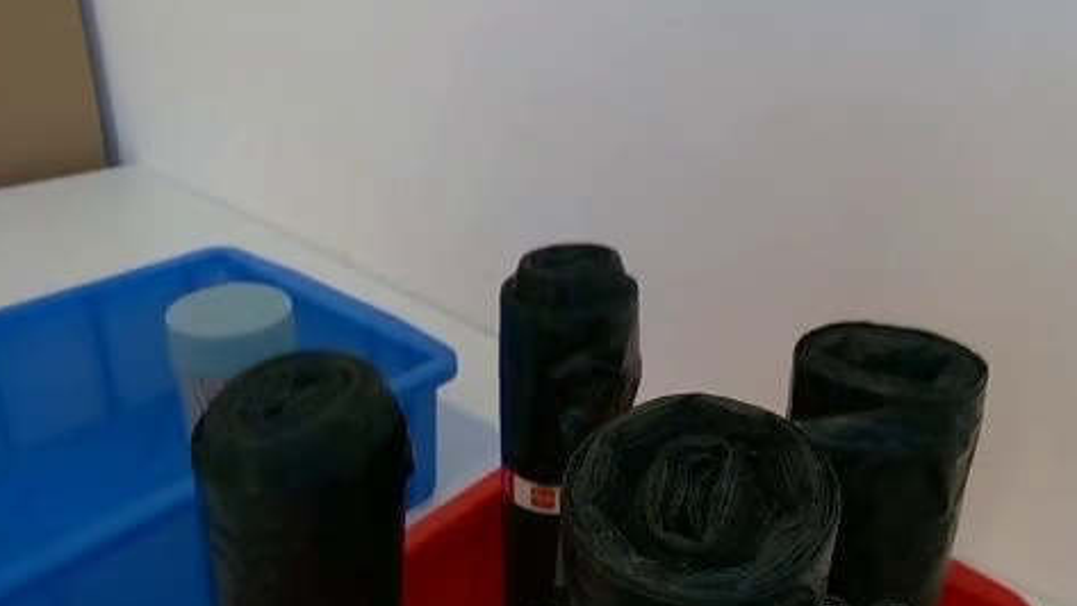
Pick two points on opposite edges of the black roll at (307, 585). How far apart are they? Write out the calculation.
Real size ≈ 3.6 cm
Edge pixels: (217, 588), (399, 582)
Size in pixels = √((399 - 217)² + (588 - 582)²) = 182 px
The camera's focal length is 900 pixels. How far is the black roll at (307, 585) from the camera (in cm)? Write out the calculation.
Distance = focal length × real size / size in pixels = 900 × 3.6 / 182 = 17.8 cm
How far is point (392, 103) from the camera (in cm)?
53.5
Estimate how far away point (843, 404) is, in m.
0.208
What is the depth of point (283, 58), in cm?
58.7
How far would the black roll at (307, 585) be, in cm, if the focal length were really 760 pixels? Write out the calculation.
Distance = focal length × real size / size in pixels = 760 × 3.6 / 182 = 15.0 cm
